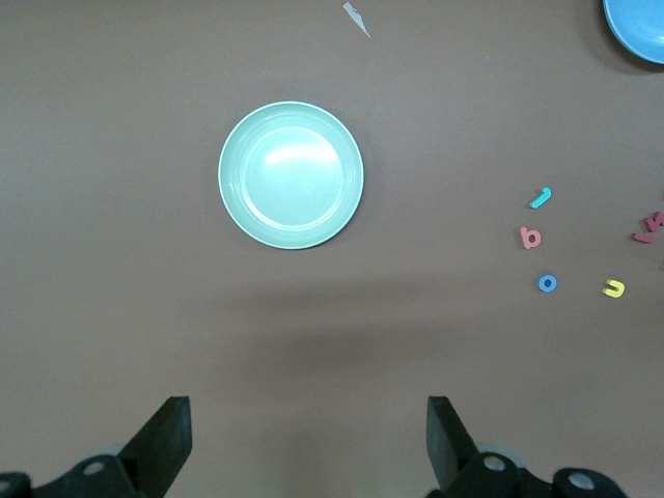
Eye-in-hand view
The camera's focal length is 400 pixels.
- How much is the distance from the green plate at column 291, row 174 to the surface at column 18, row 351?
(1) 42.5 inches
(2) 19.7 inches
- 2
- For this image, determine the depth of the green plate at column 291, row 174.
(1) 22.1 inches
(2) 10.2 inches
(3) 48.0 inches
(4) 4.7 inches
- 1
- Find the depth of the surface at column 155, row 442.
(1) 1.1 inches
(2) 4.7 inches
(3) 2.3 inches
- 2
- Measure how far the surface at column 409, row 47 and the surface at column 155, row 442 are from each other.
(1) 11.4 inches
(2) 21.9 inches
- 2
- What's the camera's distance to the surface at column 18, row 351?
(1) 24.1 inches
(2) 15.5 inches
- 1
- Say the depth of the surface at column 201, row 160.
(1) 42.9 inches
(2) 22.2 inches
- 2
